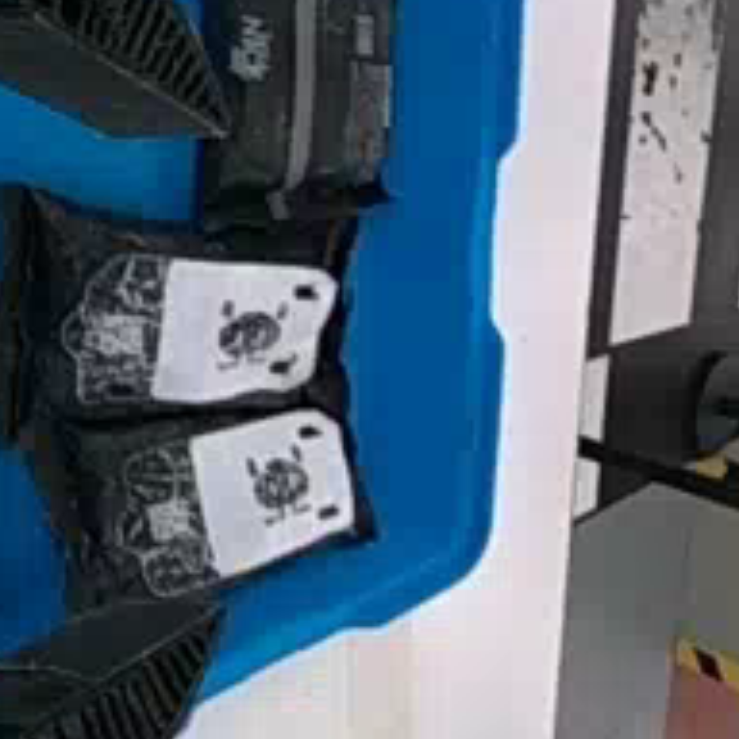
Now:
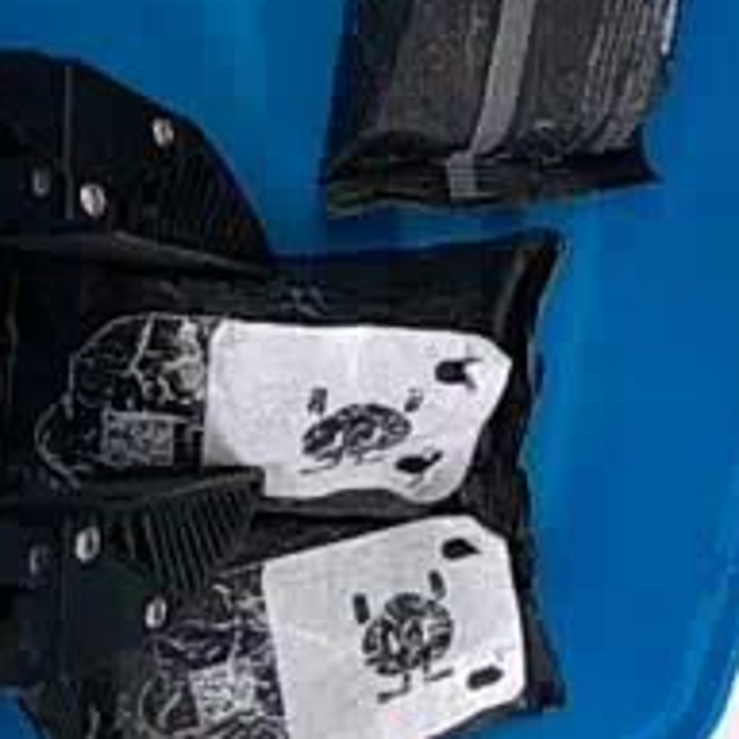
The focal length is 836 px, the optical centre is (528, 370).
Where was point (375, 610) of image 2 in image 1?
[260, 468]
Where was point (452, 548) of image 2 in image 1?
[305, 431]
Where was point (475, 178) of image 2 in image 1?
[286, 207]
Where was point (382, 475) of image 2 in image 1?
[263, 376]
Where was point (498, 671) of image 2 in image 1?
[336, 509]
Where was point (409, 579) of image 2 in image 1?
[280, 449]
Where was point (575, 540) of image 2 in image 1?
[379, 444]
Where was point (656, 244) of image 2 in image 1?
[399, 238]
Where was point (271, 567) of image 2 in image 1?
[196, 442]
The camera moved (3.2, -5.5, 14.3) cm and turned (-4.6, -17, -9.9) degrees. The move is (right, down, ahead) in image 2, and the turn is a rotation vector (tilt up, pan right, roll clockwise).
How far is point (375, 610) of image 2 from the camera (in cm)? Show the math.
In image 1: (260, 468)
Lens distortion: small
Corrected for the turn = (260, 468) rotated by (4.6, 17, 9.9) degrees = (510, 373)
Disparity in y = 373 - 610 = -237 px
Pixels from centre = 373 - 370 = 3 px
Depth = (focal length × move down - pixels from centre × move ahead) / disparity = (836 × (-5.5) - 3 × 14.3) / (-237) = (-4598 - 42.9) / (-237) = -4640.9 / (-237) = 19.6 cm
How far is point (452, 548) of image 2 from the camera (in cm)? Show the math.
In image 1: (305, 431)
Lens distortion: small
Corrected for the turn = (305, 431) rotated by (4.6, 17, 9.9) degrees = (556, 346)
Disparity in y = 346 - 548 = -202 px
Pixels from centre = 346 - 370 = -24 px
Depth = (focal length × move down - pixels from centre × move ahead) / disparity = (836 × (-5.5) - (-24) × 14.3) / (-202) = (-4598 - (-343.2)) / (-202) = -4254.8 / (-202) = 21.1 cm
